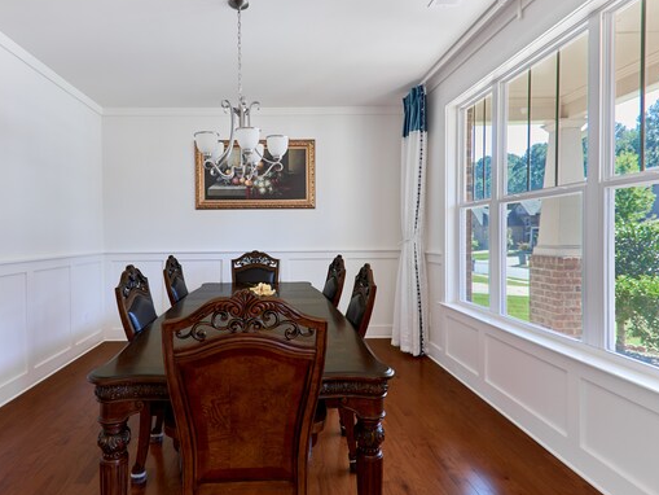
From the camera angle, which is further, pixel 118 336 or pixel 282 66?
pixel 118 336

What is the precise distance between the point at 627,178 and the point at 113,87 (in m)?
4.41

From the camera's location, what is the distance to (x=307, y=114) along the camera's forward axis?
508 cm

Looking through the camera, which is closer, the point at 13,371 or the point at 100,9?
the point at 100,9

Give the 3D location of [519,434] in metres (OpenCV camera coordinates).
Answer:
(1.18, 1.16, 2.71)

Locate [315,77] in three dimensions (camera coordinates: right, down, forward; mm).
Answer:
(-137, -1635, 4090)

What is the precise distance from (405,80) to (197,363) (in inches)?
150

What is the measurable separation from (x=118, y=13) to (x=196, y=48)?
0.68m

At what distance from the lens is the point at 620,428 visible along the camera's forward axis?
6.50 feet

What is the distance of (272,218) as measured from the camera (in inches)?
201

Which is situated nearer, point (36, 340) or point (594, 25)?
point (594, 25)

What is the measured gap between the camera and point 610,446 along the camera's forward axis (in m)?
2.04

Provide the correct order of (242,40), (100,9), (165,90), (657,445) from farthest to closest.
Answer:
1. (165,90)
2. (242,40)
3. (100,9)
4. (657,445)

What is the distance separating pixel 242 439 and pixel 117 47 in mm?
3283

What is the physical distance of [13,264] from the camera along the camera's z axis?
3.27 m

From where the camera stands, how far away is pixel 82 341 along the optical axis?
445 cm

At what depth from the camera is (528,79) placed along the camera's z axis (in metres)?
2.90

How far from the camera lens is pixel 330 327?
90.0 inches

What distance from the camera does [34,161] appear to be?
362cm

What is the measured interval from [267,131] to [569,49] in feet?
11.0

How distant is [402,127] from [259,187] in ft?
6.03

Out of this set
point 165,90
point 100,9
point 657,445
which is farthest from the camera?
point 165,90

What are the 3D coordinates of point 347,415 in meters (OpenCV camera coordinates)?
(0.09, 0.86, 2.24)
